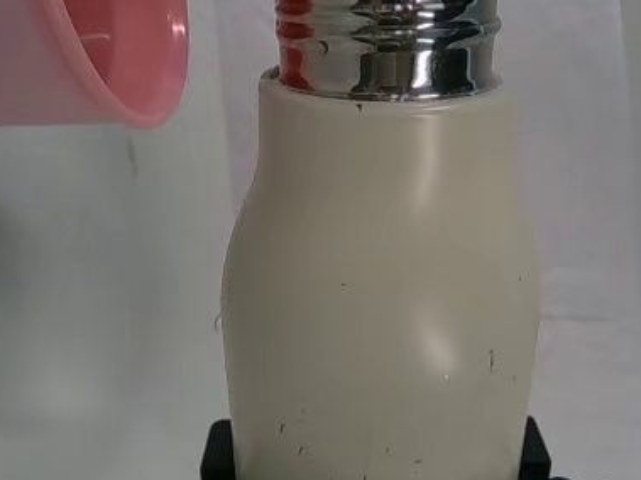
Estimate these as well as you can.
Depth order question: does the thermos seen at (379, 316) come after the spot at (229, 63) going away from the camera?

no

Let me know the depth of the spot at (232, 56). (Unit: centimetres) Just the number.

49.6

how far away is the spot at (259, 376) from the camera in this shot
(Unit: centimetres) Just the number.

13.0

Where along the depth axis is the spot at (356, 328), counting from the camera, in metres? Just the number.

0.116

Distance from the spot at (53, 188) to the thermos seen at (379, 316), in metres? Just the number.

0.156

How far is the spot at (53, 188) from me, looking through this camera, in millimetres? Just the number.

230

